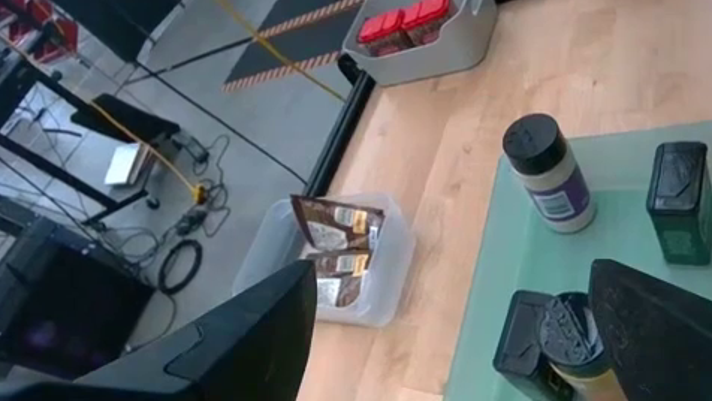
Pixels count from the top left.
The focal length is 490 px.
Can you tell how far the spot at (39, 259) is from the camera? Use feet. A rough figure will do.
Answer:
Around 7ft.
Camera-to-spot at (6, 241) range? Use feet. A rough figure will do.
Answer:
Around 8ft.
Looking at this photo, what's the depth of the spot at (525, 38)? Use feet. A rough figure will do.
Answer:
Around 2ft.
